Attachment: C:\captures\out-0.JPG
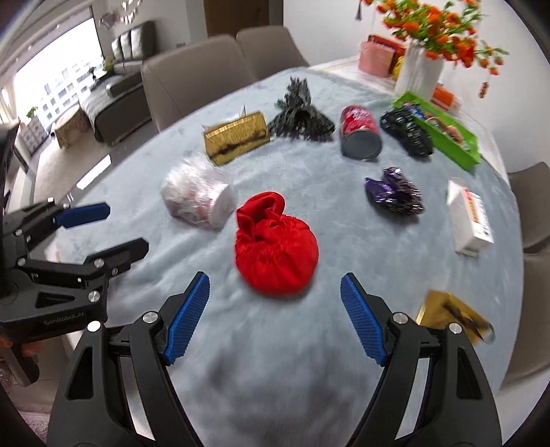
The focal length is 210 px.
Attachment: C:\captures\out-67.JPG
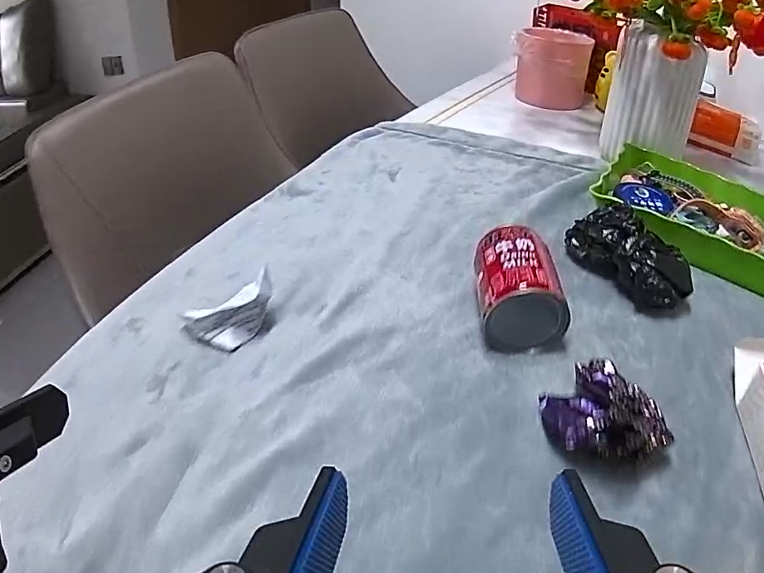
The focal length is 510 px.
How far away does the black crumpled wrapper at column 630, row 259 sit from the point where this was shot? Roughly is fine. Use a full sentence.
The black crumpled wrapper at column 630, row 259 lies at roughly 16 inches from the camera.
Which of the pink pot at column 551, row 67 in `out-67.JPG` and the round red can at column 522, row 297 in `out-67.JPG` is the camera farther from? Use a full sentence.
Between the pink pot at column 551, row 67 in `out-67.JPG` and the round red can at column 522, row 297 in `out-67.JPG`, the greater distance from the camera belongs to the pink pot.
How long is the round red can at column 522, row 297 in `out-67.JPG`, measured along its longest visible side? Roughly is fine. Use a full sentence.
In real life, the round red can at column 522, row 297 in `out-67.JPG` is about 4 inches long.
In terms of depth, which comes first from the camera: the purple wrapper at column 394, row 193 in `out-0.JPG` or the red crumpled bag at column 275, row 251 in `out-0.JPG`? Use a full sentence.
Of the two, the purple wrapper at column 394, row 193 in `out-0.JPG` and the red crumpled bag at column 275, row 251 in `out-0.JPG`, the one nearest the camera is the red crumpled bag.
